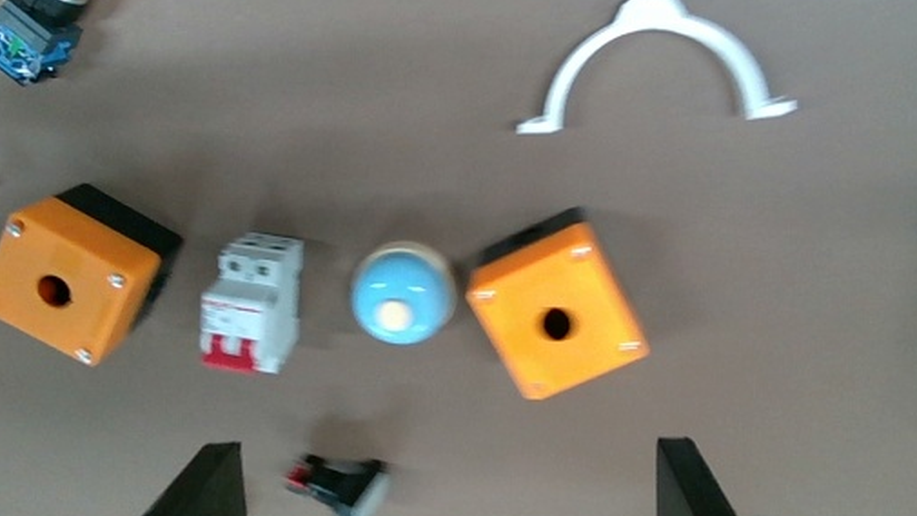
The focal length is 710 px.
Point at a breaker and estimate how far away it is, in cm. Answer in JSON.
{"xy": [251, 302], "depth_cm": 40.2}
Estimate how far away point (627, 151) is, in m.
0.425
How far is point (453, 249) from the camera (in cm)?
45.3
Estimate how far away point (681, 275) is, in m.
0.447
